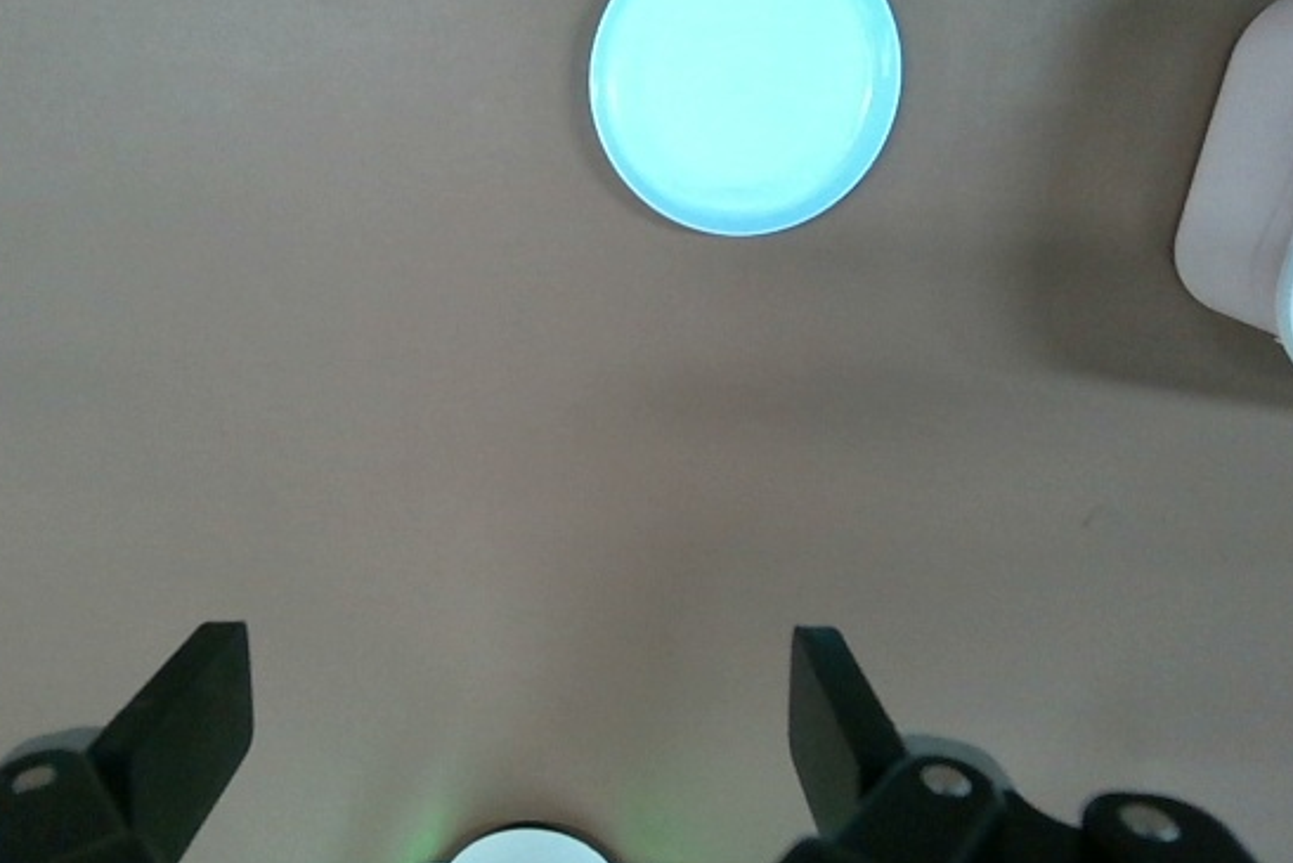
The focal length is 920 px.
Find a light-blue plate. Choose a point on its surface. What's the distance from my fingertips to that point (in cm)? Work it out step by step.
Where the fingertips would meet: pixel (519, 678), depth ≈ 16.4 cm
Light-blue plate: pixel (745, 55), depth ≈ 55.5 cm
Ahead = object depth − fingertip depth = 55.5 − 16.4 = 39.1 cm
Right of the fingertips ≈ 11.3 cm
Down from the fingertips ≈ -23.0 cm
Distance = √(ahead² + right² + down²) = √(39.1² + 11.3² + (-23.0)²) = 46.7 cm
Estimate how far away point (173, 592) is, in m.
0.652
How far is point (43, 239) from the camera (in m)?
0.593
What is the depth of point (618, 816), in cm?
69.0
